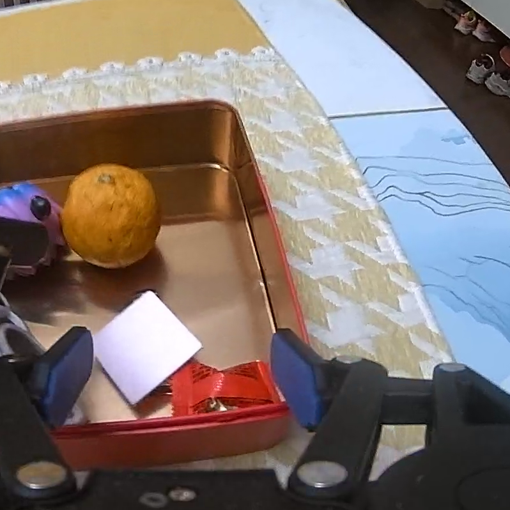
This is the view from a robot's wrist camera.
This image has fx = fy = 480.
To move the white card seen at column 146, row 346 closer to the middle of the picture, which way would it have to go, right or left? right
Does the white card seen at column 146, row 346 come before or after the image centre in a left-to-right scan? before
